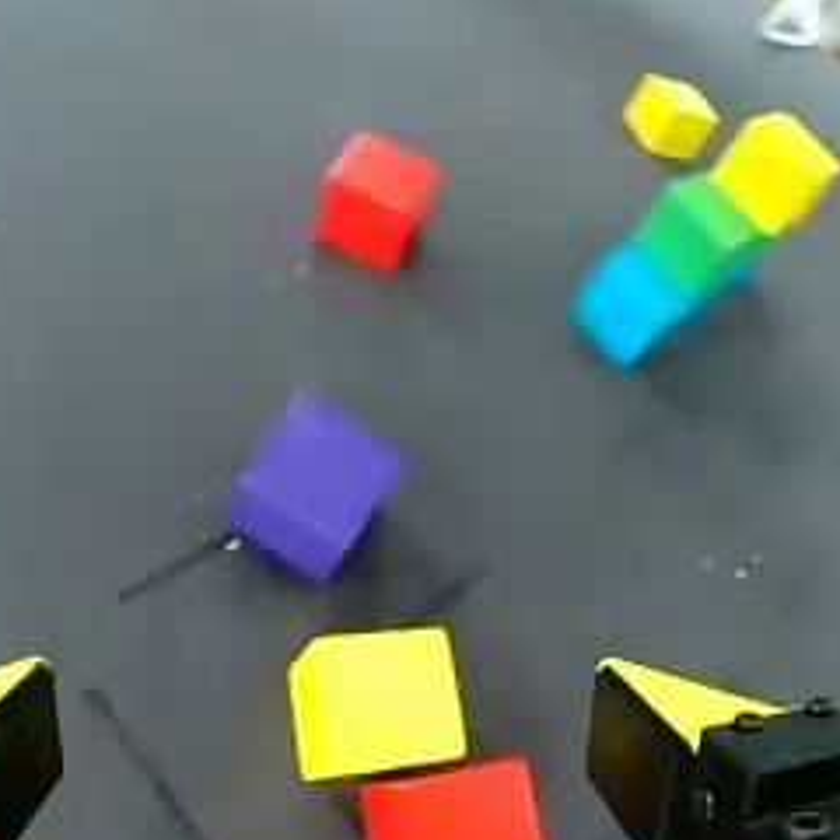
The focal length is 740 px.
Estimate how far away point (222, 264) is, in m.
0.234
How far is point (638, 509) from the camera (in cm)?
22.1
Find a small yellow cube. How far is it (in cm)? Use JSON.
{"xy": [666, 113], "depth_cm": 32.4}
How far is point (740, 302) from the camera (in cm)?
29.1
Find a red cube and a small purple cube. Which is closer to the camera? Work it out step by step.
Red cube: at (456, 838), depth ≈ 13.3 cm
Small purple cube: at (316, 481), depth ≈ 17.0 cm
Comparison: 13.3 < 17.0
Answer: red cube
